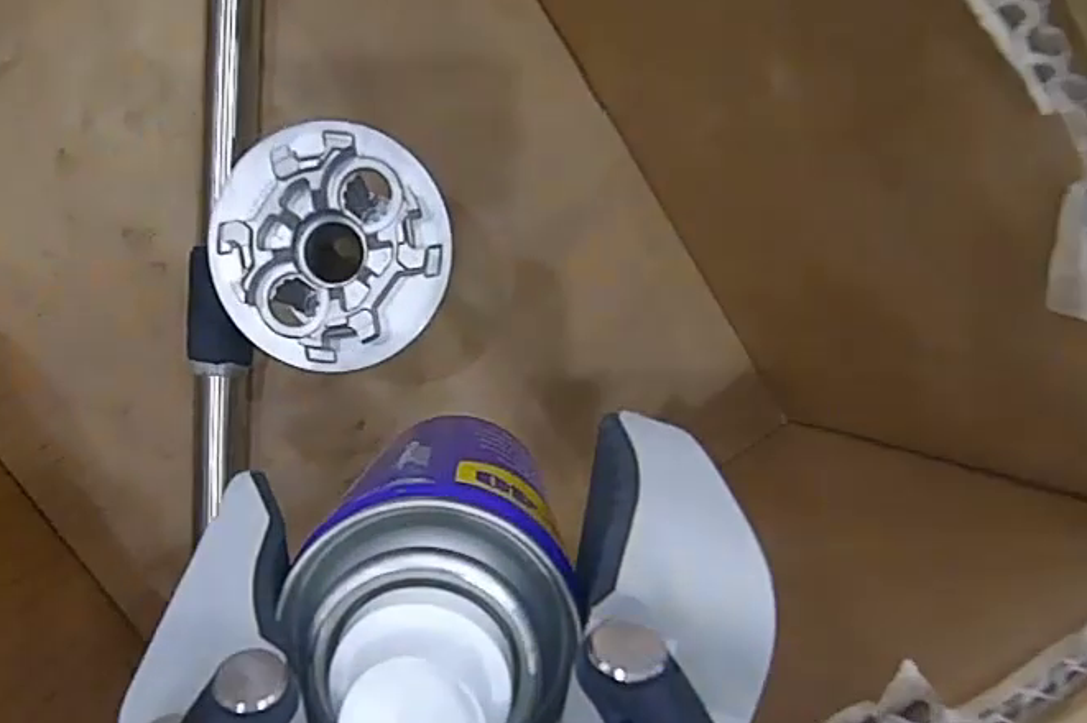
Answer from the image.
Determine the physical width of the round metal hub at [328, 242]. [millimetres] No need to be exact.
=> Width-wise, the round metal hub at [328, 242] comes in at 57 mm.
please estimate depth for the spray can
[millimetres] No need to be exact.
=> The distance between the camera and the spray can comes out to 94 mm.
